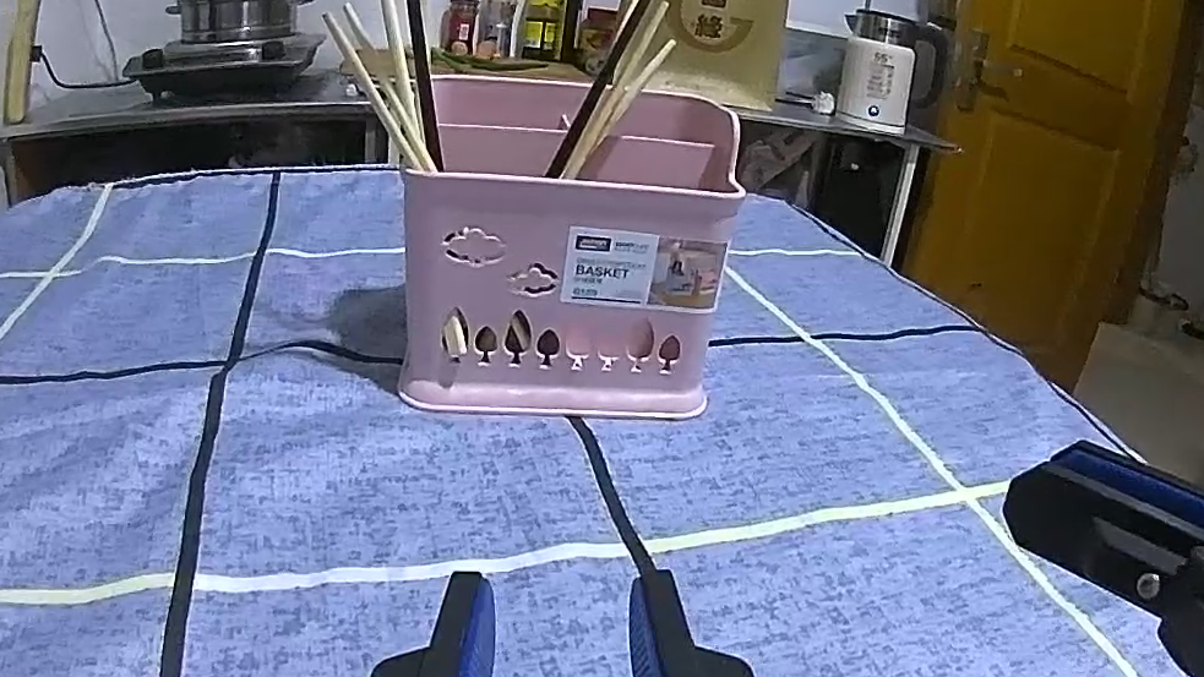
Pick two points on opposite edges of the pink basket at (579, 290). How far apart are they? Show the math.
True span: about 13.7 cm
Opposite edges: (405, 240), (724, 255)
Apparent span = sqrt((724 - 405)^2 + (255 - 240)^2) = 319 px
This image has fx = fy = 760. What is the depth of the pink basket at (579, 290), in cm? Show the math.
Distance from the camera = focal length * true span / apparent span = 760 * 13.7 / 319 = 32.6 cm
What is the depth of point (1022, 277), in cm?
165.1
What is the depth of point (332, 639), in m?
0.220
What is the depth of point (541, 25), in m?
1.498
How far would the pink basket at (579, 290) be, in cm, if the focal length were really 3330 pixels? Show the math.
Distance from the camera = focal length * true span / apparent span = 3330 * 13.7 / 319 = 143.0 cm
